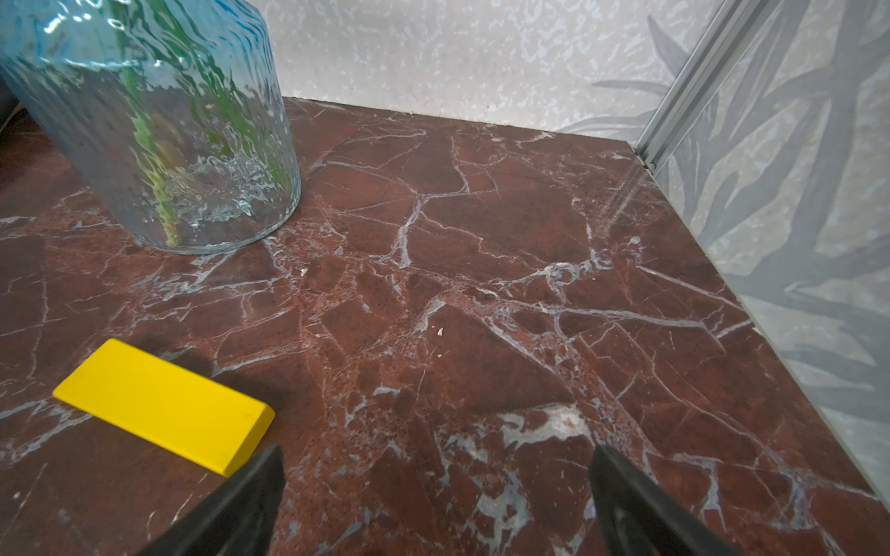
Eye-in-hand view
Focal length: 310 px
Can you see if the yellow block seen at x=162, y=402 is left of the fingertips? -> yes
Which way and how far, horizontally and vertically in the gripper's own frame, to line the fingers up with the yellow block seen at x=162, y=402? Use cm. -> left 13.2, down 2.9
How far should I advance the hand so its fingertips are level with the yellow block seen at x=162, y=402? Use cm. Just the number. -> 4.6
